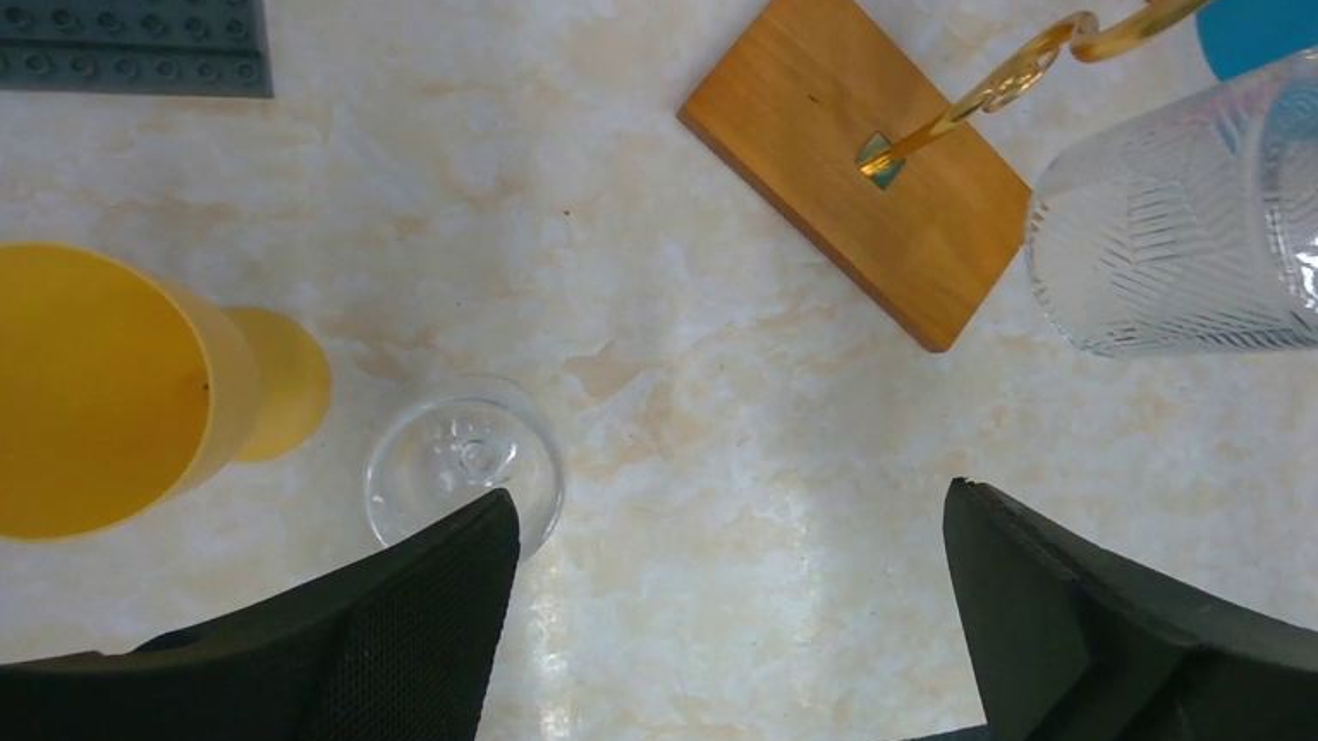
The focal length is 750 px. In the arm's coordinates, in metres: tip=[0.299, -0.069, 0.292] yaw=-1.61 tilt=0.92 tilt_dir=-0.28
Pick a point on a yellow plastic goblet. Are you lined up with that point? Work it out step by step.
Yellow plastic goblet: at (158, 384)
Going straight down, the gripper lands at: (593, 447)
Gap right in the image ≈ -0.159 m
Gap up in the image ≈ 0.029 m
Image right, in the arm's axes = (cos(yaw), sin(yaw)) = (cos(-1.61), sin(-1.61)) = (-0.039, -0.999)
Image up, in the arm's axes = (-sin(yaw), cos(yaw)) = (0.999, -0.039)
Move = gap right · image right + gap up · image up = -0.159 · (-0.039, -0.999) + 0.029 · (0.999, -0.039) = (0.035, 0.158) m
New position = tip + move = (0.299, -0.069) + (0.035, 0.158) = (0.334, 0.089) m
Length of the move = √(0.035² + 0.158²) = 0.162 m
Lined up (within 0.02 m)? 0.162 ≥ 0.02, so no
